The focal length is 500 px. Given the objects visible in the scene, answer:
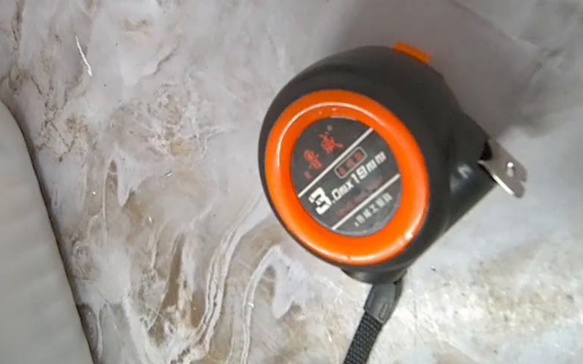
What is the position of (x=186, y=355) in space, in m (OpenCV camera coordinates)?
(-0.052, 0.078, 0.251)

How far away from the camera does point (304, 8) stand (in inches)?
6.35

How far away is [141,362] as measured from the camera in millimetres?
275

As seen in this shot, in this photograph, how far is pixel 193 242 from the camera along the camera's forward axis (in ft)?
0.734

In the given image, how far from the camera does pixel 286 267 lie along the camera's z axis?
198 millimetres

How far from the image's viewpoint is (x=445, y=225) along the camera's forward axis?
0.410 feet

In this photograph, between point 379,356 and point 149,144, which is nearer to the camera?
point 379,356

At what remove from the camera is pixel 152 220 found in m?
0.235

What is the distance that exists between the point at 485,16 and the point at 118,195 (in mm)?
181

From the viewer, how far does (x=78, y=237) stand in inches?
10.79

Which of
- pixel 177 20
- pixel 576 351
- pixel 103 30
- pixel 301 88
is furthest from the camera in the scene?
pixel 103 30

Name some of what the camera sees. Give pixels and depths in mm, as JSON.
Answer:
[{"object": "orange-and-black tape measure", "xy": [353, 172], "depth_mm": 128}]

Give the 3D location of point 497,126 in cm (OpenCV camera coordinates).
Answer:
(5.7, -1.5, 14.0)

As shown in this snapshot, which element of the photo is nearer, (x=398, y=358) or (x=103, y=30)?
(x=398, y=358)

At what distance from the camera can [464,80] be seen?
141 millimetres

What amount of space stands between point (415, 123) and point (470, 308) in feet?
0.236

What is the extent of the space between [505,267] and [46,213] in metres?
0.242
